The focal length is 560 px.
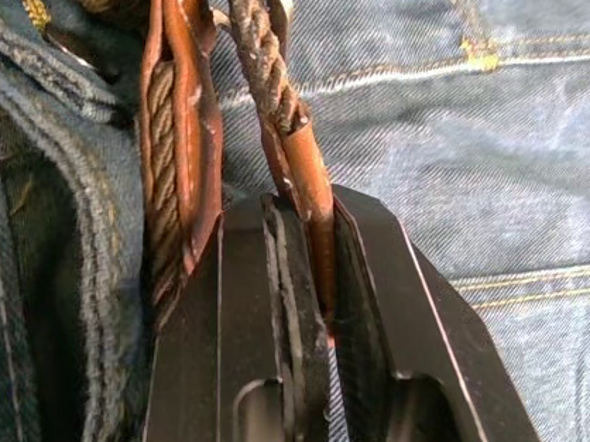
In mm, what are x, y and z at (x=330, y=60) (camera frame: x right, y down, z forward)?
(10, -47, 161)

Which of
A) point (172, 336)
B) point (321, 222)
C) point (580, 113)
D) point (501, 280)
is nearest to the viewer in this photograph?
point (172, 336)

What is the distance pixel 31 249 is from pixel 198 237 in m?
0.036

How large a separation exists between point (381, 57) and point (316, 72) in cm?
2.9

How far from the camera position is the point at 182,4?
92 millimetres

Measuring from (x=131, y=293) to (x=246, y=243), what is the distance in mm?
27

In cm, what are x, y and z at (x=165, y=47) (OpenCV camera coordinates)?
(-2.2, -2.9, 9.1)

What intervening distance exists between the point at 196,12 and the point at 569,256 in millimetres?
181

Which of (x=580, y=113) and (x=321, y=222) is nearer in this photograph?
(x=321, y=222)

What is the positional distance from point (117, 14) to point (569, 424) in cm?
19.5

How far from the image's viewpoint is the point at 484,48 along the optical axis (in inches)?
8.16

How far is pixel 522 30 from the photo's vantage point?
0.224 meters

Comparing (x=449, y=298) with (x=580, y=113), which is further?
(x=580, y=113)

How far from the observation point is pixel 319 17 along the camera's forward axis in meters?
0.164

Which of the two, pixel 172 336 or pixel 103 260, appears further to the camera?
pixel 103 260

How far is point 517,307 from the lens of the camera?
0.651 feet

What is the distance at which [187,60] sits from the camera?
90 mm

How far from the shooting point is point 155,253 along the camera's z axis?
0.089 metres

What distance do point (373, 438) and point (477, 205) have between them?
0.140m

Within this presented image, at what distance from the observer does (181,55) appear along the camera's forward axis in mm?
90

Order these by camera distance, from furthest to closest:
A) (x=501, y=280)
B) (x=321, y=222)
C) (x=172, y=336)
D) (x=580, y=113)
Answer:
(x=580, y=113) > (x=501, y=280) > (x=321, y=222) > (x=172, y=336)

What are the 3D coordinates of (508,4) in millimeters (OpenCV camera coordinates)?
(85, -87, 224)

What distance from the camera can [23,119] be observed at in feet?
0.320
